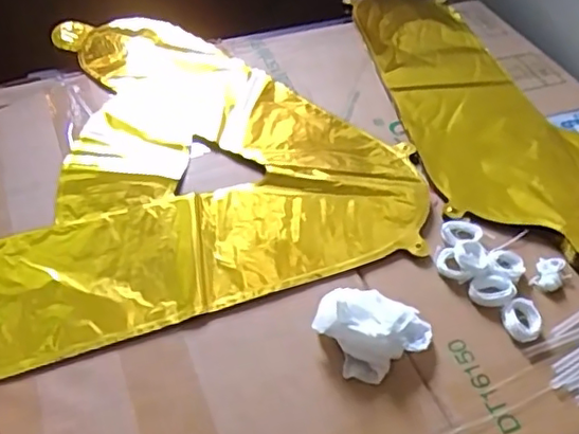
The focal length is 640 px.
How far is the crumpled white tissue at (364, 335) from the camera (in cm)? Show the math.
Endpoints: (325, 295), (385, 377)
Physical span ≈ 6.5 cm
Span in the image = √((385 − 325)² + (377 − 295)²) = 102 px
Distance from the camera = focal length × physical span ÷ span in the image = 640 × 6.5 ÷ 102 = 40.8 cm
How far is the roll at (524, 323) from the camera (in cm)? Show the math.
Endpoints: (521, 297), (521, 343)
Physical span ≈ 3.0 cm
Span in the image = 343 − 297 = 46 px
Distance from the camera = focal length × physical span ÷ span in the image = 640 × 3.0 ÷ 46 = 41.7 cm
